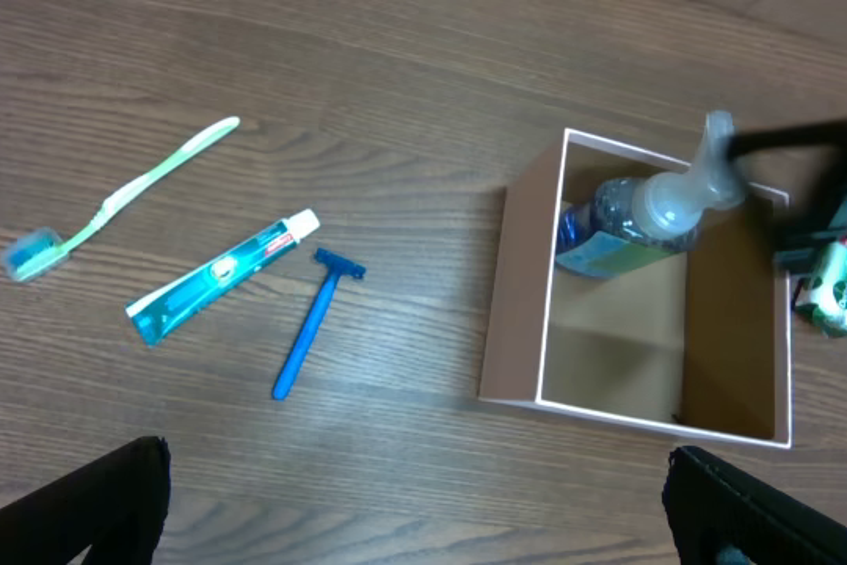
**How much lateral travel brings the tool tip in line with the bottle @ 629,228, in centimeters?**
14.0 cm to the right.

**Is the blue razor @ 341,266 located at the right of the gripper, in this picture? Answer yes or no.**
No.

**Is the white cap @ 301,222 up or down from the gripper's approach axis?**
Down.

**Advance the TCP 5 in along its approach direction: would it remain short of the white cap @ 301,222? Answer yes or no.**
Yes.

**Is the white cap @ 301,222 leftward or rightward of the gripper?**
Left.

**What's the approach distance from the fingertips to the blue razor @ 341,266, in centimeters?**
28.2 cm.

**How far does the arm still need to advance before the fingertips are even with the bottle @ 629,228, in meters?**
0.250 m.

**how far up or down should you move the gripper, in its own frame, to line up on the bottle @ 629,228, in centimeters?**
4.4 cm down.

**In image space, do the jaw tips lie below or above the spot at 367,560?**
Above.

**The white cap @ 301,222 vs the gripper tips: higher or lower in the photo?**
Higher.

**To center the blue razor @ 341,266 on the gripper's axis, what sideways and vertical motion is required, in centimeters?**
6.0 cm to the left / 8.6 cm down.

